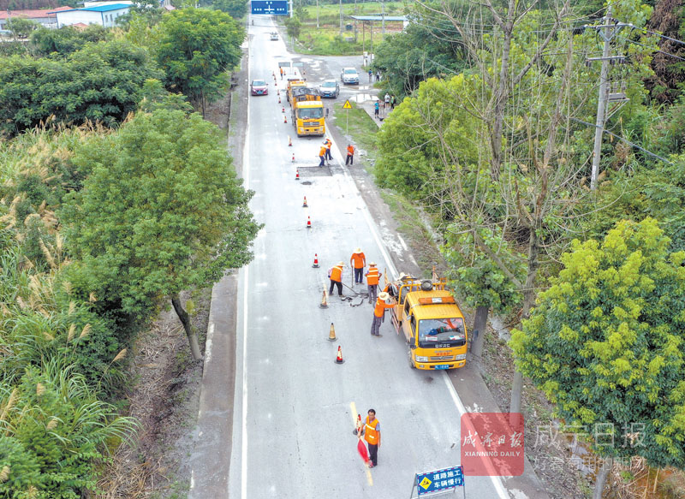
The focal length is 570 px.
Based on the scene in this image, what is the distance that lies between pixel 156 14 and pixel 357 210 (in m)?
43.9

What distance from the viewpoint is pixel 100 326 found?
1392 centimetres

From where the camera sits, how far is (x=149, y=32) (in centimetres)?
4012

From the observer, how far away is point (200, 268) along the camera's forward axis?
48.4 feet

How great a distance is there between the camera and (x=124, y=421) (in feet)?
42.2

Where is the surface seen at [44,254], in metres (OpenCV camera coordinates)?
(-9.02, 0.16, 17.20)

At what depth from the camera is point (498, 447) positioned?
13.3 meters

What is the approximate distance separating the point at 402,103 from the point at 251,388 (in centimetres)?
1334

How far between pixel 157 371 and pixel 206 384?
2010mm

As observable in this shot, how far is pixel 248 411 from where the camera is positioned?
1445cm

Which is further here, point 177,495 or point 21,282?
point 21,282

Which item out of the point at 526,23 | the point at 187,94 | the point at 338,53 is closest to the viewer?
the point at 526,23

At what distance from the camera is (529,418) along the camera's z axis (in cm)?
1439

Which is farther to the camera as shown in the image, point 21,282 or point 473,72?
point 473,72

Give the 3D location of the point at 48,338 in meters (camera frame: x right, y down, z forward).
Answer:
(-6.80, 2.06, 13.15)

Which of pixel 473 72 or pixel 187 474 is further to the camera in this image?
pixel 473 72

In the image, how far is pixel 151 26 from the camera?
1976 inches

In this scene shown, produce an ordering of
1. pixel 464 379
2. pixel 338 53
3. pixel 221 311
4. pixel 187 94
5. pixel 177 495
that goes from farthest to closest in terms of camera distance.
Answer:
pixel 338 53 → pixel 187 94 → pixel 221 311 → pixel 464 379 → pixel 177 495

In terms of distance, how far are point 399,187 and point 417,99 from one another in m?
3.39

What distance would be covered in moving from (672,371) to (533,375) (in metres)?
2.41

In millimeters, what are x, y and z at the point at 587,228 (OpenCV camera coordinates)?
(7033, -614, 16312)

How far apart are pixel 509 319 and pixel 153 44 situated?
3086 centimetres

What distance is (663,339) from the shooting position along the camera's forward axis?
31.7 ft
